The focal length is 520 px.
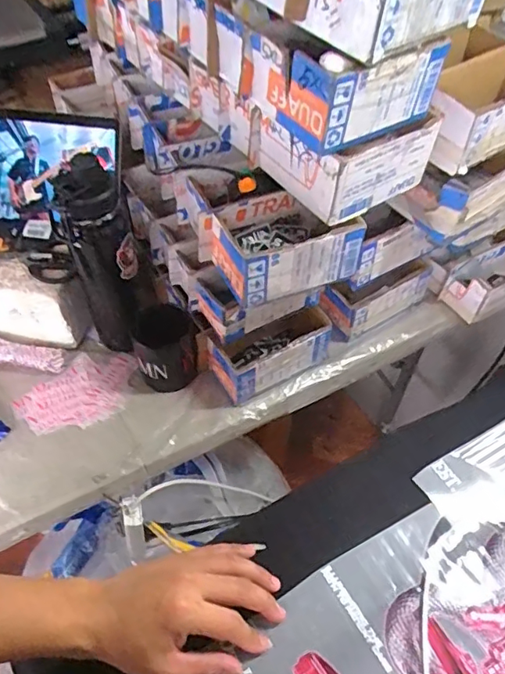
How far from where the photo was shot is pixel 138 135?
0.789 metres

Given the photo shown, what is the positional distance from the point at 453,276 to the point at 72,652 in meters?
0.700

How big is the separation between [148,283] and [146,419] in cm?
20.4

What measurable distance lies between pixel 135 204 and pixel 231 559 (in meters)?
0.527

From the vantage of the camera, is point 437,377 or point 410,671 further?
point 437,377

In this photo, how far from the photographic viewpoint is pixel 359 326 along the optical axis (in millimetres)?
772

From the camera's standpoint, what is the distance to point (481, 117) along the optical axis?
1.941ft

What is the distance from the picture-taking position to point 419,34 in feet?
1.617

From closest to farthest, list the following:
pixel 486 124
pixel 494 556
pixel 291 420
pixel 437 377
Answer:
pixel 494 556 → pixel 486 124 → pixel 437 377 → pixel 291 420

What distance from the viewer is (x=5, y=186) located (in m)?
0.798

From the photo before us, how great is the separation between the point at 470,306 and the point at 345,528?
18.17 inches

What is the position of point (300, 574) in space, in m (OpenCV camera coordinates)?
(0.042, 0.209, 0.443)

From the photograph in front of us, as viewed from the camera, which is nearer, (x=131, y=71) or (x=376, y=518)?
(x=376, y=518)

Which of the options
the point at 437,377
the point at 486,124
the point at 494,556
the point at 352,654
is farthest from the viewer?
the point at 437,377

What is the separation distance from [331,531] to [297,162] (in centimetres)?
38.3

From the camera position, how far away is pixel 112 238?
659 mm

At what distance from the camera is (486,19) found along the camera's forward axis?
71.1cm

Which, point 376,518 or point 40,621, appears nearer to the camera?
point 40,621

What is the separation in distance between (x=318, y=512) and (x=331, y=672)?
133 mm

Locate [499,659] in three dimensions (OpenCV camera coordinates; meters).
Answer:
(0.201, 0.263, 0.401)

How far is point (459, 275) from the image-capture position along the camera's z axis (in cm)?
81.0

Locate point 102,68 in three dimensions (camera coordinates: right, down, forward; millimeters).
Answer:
(-235, -418, 878)

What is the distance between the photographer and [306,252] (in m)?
0.581
